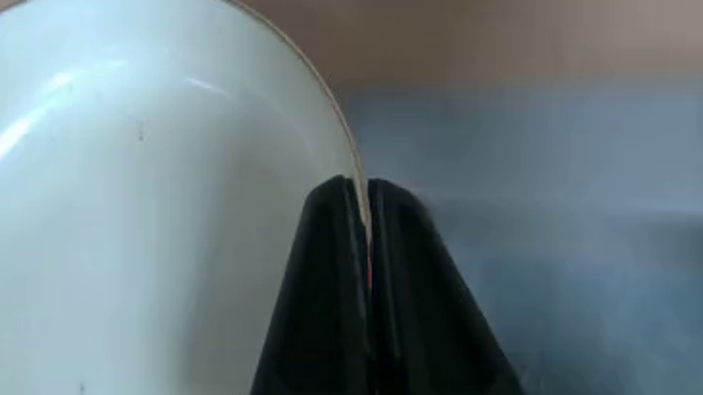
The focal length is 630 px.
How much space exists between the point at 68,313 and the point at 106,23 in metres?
0.080

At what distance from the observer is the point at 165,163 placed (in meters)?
0.170

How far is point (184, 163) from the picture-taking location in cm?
16.9

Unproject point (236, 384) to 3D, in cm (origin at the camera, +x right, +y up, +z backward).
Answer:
(-2.9, -4.6, -15.2)

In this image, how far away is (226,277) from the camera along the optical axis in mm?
160

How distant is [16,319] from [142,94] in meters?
0.072

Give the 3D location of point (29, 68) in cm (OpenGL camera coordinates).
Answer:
(-9.1, 3.7, -17.1)

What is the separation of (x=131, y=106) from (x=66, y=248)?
0.044 m

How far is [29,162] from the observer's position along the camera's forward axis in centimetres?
17.6

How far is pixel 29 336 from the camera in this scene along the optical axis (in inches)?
6.53

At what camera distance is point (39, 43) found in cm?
16.9

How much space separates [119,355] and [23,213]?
0.051 metres

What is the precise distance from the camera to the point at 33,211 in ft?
0.570

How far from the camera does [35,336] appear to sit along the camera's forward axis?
16.6cm

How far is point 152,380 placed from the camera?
0.160 meters

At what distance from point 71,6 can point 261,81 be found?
0.189ft

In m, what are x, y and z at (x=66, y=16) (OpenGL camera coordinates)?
(-0.078, 0.049, -0.166)
